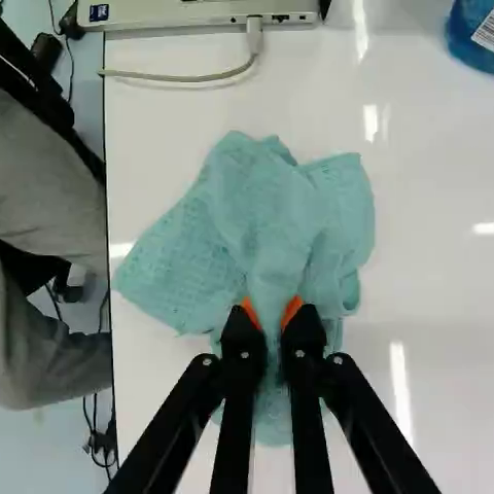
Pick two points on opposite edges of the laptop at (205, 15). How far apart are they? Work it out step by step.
Actual span ≈ 21.7 cm
Endpoints: (77, 15), (318, 15)
Apparent span = 318 - 77 = 241 px
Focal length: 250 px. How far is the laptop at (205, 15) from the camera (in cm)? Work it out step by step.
Depth = focal length * actual span / apparent span = 250 * 21.7 / 241 = 22.5 cm
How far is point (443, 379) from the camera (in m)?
0.201
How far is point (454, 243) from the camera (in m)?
0.212
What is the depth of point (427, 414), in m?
0.198
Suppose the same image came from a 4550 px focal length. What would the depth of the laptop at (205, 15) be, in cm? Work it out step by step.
Depth = focal length * actual span / apparent span = 4550 * 21.7 / 241 = 409.7 cm
